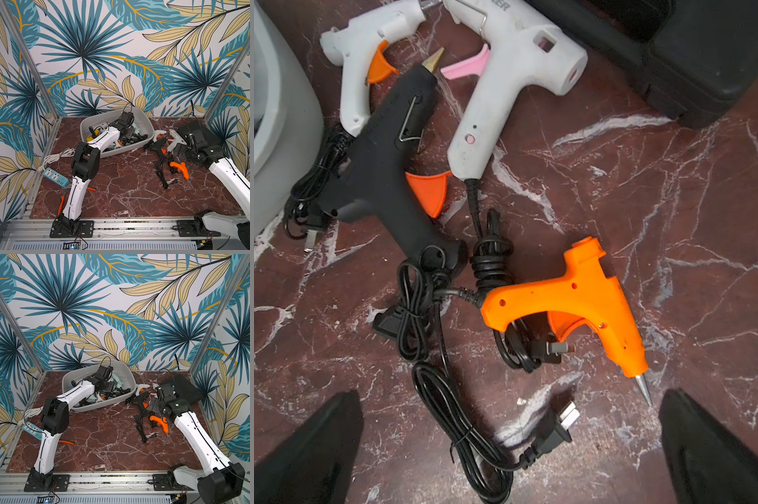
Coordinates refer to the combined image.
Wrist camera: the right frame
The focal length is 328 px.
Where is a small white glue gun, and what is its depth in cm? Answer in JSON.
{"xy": [362, 45], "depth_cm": 30.8}
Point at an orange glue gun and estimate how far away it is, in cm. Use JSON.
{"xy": [580, 298], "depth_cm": 24.9}
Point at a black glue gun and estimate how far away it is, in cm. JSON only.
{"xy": [383, 152], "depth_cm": 28.2}
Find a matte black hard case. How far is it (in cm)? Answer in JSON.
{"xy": [730, 35], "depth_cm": 22.1}
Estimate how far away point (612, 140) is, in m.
0.290
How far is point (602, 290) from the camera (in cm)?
25.3
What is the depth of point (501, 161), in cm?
30.2
